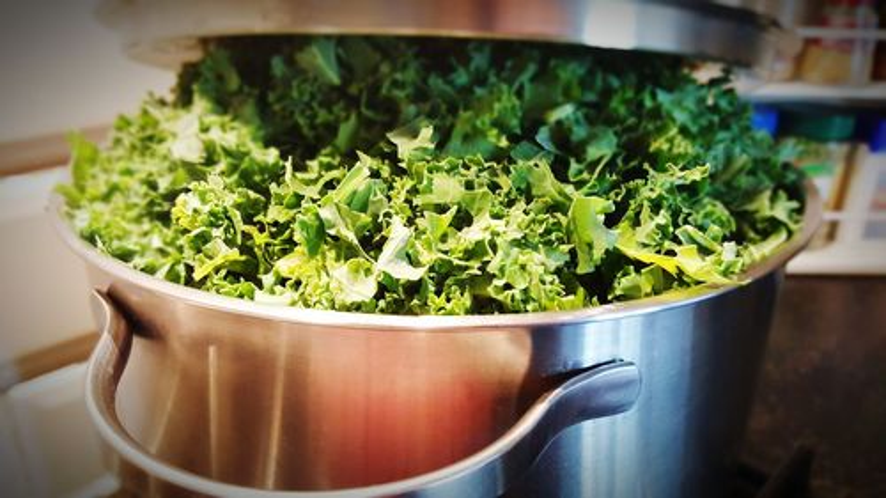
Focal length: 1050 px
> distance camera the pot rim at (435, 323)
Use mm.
324
